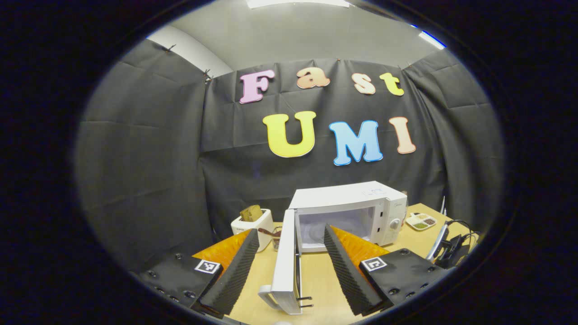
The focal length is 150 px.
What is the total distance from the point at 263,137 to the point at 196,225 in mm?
806

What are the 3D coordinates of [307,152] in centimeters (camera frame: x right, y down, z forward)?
(11.5, -8.3, 88.4)

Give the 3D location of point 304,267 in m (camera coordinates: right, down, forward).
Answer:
(0.055, 0.436, 0.404)

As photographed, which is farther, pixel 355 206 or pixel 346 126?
pixel 346 126

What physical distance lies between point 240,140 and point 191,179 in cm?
44.1

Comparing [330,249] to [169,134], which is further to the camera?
[169,134]

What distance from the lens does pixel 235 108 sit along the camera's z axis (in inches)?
37.27

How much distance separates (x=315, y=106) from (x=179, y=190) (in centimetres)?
108.2

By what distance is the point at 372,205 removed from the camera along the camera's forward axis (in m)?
0.431

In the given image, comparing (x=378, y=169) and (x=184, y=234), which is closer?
(x=184, y=234)

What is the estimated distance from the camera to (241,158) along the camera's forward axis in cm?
88.8

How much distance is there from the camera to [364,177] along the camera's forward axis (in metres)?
0.849

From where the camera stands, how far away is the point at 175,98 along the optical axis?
0.667 m

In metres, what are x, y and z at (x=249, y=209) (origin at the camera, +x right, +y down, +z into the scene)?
(-0.182, 0.232, 0.616)

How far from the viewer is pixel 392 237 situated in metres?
0.404

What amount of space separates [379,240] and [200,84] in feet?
5.532

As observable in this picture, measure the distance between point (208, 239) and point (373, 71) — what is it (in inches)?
81.62

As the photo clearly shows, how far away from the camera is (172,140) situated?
2.175 ft

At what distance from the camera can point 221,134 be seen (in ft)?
2.959

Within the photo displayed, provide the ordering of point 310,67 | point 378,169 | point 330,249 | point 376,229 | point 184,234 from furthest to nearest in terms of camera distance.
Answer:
point 310,67 → point 378,169 → point 184,234 → point 376,229 → point 330,249

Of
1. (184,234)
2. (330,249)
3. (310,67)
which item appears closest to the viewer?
(330,249)

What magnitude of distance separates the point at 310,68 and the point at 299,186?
108.0cm

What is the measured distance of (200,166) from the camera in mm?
851
